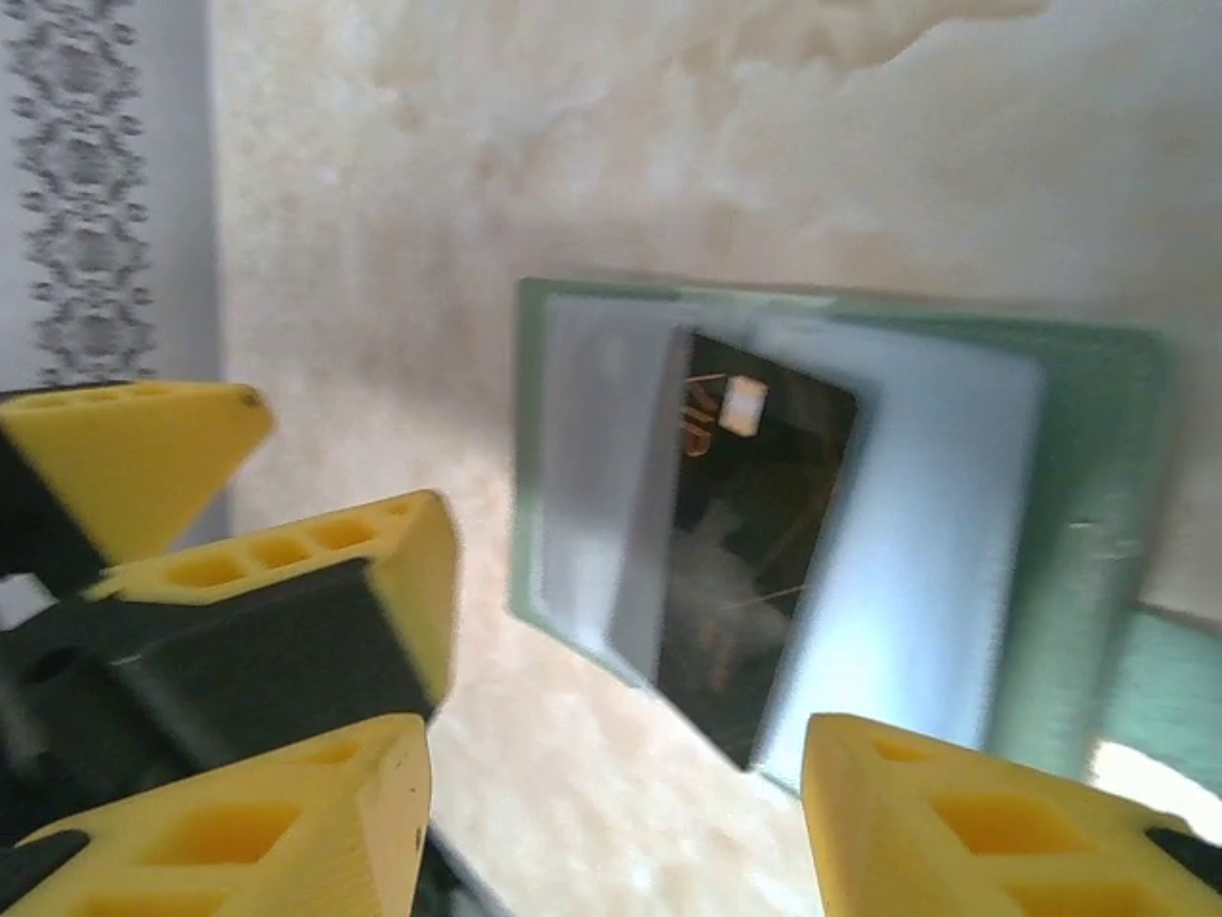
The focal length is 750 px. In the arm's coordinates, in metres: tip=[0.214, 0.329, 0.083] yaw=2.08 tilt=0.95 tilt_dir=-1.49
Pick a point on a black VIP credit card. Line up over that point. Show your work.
Black VIP credit card: pixel (766, 430)
Going straight down, the gripper lands at: (910, 636)
Gap right in the picture ~ -0.031 m
Gap up in the picture ~ 0.036 m
Picture right, in the arm's axes = (cos(yaw), sin(yaw)) = (cos(2.08), sin(2.08)) = (-0.487, 0.873)
Picture up, in the arm's axes = (-sin(yaw), cos(yaw)) = (-0.873, -0.487)
Move = gap right * picture right + gap up * picture up = -0.031 * (-0.487, 0.873) + 0.036 * (-0.873, -0.487) = (-0.016, -0.045) m
Goal = tip + move = (0.214, 0.329) + (-0.016, -0.045) = (0.198, 0.284) m
Length of the move = sqrt((-0.016)**2 + (-0.045)**2) = 0.048 m
Lined up already (within 0.02 m)? 0.048 >= 0.02, so no
